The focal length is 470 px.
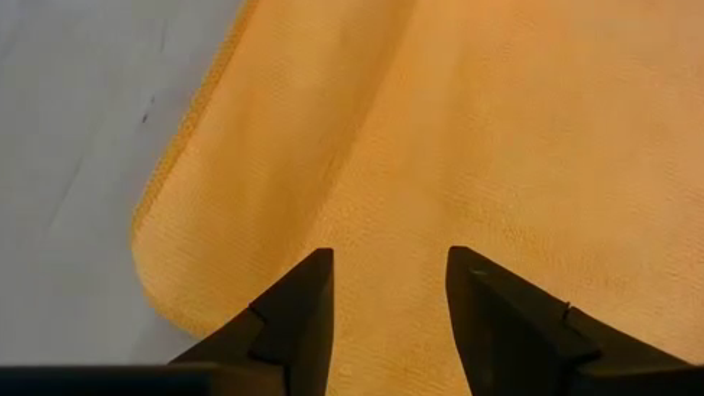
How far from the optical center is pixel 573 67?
18.6 centimetres

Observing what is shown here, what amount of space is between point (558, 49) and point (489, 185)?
63 mm

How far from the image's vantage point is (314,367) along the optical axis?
0.255 ft

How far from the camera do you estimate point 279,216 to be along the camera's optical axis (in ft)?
0.557

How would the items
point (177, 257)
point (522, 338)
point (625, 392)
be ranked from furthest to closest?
point (177, 257)
point (522, 338)
point (625, 392)

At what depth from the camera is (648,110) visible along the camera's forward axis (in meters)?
0.185

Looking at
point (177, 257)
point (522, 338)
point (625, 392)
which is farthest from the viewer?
point (177, 257)

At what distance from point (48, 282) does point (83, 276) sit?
1.2cm

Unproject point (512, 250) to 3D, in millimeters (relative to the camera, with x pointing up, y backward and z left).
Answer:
(-19, -173, -59)

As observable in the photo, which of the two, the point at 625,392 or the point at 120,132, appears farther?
the point at 120,132

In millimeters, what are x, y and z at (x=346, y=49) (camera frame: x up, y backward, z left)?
(57, -180, 2)

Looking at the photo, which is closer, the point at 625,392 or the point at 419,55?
the point at 625,392

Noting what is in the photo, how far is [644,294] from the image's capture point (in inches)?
6.92

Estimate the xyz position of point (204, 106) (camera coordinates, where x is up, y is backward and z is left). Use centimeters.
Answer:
(3.3, -16.8, 5.4)

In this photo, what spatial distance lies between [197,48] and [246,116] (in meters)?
0.035

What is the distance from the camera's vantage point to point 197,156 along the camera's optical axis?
0.546ft

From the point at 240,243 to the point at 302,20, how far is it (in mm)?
89

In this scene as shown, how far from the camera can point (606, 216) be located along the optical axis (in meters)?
0.179

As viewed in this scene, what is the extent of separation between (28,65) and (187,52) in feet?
0.199

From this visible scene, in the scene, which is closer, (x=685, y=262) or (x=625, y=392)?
(x=625, y=392)

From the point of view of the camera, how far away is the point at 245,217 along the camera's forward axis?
6.60 inches

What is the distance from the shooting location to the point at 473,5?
0.612ft

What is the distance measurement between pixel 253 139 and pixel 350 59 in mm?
48
